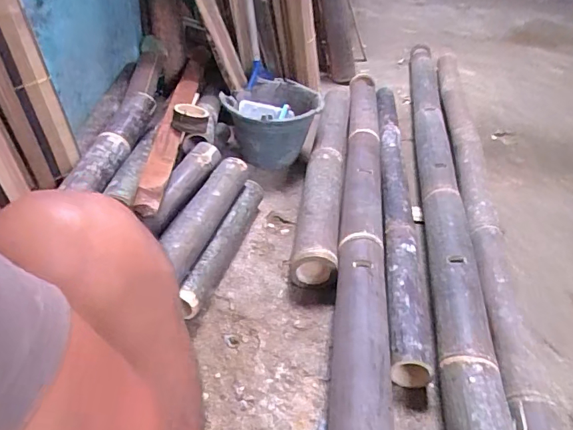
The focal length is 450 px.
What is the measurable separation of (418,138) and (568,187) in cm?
42.1

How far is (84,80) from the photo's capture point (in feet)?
3.574

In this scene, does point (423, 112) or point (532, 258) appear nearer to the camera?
point (532, 258)

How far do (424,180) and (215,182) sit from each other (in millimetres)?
502

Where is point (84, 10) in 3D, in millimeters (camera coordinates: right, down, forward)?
(-452, -456, 1005)

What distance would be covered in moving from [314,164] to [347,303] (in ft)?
1.419

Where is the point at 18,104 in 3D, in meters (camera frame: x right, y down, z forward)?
(-0.465, -0.191, 0.780)

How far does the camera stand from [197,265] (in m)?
0.799

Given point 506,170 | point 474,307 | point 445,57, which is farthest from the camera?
point 445,57

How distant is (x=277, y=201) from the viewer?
3.613 ft

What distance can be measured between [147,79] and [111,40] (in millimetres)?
286

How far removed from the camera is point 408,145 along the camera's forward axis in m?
1.339

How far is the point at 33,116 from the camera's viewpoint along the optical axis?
801 millimetres

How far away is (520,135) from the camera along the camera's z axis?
1.396 metres

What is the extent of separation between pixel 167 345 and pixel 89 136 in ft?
2.693

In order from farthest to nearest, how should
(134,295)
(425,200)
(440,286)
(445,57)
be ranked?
(445,57)
(425,200)
(440,286)
(134,295)

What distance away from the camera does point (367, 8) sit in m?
2.127

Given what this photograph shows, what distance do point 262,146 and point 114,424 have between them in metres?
0.931

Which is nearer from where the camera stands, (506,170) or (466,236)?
(466,236)

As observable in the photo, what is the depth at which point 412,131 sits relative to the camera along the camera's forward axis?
1374mm

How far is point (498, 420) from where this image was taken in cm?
59.7

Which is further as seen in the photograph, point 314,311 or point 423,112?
point 423,112

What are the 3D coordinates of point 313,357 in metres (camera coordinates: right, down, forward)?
(0.045, 0.241, 0.752)
